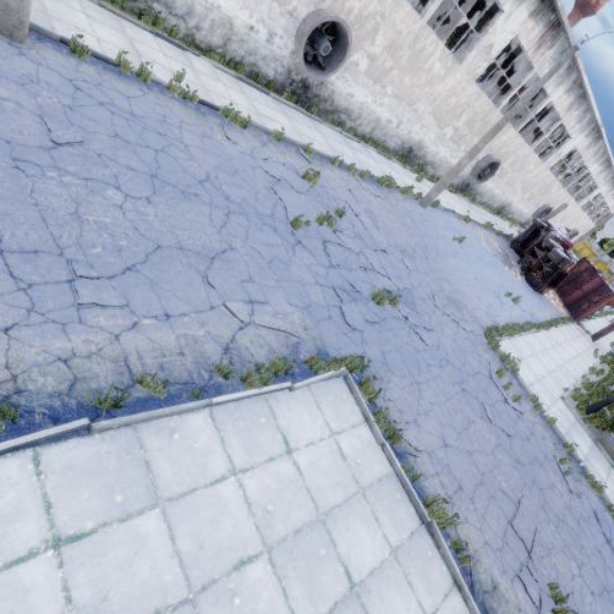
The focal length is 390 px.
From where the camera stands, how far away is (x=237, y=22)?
556 inches

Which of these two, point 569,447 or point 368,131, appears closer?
point 569,447

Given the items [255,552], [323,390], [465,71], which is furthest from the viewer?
[465,71]

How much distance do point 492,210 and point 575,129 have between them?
27.2 feet

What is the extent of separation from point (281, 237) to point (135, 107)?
14.2 ft

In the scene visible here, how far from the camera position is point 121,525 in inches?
161

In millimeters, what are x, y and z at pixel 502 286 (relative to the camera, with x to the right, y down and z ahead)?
(10575, -1061, 20492)

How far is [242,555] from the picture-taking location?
453 centimetres

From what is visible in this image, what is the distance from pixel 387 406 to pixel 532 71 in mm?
24363

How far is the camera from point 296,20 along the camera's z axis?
1485 centimetres

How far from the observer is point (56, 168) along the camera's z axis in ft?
22.4

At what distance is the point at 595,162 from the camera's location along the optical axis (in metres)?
37.6

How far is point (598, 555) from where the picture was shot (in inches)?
363

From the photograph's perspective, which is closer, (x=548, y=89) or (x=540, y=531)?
(x=540, y=531)

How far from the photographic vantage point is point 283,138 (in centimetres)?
1394

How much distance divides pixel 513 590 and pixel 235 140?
1247 cm

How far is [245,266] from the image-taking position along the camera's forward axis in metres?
8.15

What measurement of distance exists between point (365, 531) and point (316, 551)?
1.00m

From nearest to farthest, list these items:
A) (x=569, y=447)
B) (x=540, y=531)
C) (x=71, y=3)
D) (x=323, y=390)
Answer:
(x=323, y=390) → (x=540, y=531) → (x=71, y=3) → (x=569, y=447)

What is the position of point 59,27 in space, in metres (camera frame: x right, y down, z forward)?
(-5.51, -6.24, 9.69)

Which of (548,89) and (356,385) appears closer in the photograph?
(356,385)

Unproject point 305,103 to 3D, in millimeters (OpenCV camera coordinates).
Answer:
(-3, -8864, 17821)

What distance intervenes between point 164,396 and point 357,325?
16.3 ft
